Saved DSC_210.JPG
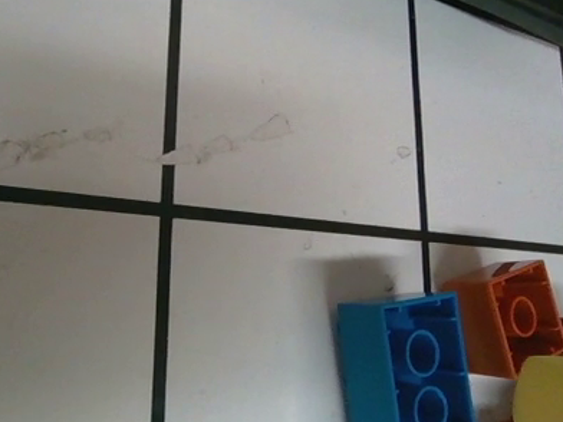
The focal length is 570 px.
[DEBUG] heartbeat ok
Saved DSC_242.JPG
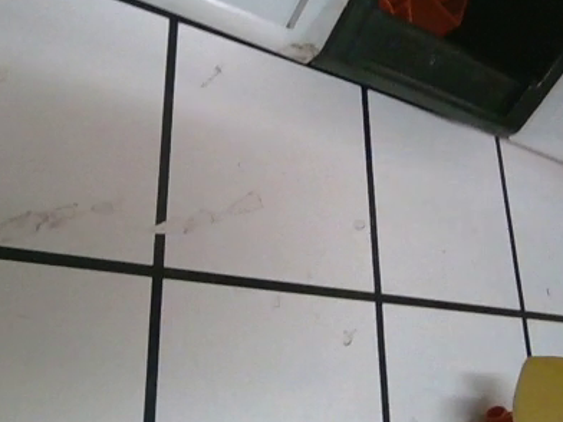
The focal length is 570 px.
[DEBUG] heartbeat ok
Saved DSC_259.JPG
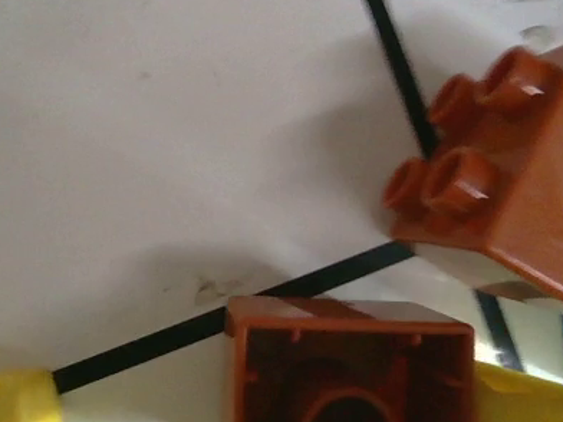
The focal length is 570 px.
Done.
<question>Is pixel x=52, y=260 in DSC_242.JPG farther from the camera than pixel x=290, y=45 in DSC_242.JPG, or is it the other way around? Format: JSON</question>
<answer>{"answer": "pixel x=290, y=45 in DSC_242.JPG"}</answer>
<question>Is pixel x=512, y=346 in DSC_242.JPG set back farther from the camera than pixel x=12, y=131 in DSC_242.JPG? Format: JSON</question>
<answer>{"answer": true}</answer>
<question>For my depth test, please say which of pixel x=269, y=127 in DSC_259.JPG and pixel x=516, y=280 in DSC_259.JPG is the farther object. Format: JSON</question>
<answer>{"answer": "pixel x=269, y=127 in DSC_259.JPG"}</answer>
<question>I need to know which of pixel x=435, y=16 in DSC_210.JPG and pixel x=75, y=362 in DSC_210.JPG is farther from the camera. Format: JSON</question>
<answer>{"answer": "pixel x=435, y=16 in DSC_210.JPG"}</answer>
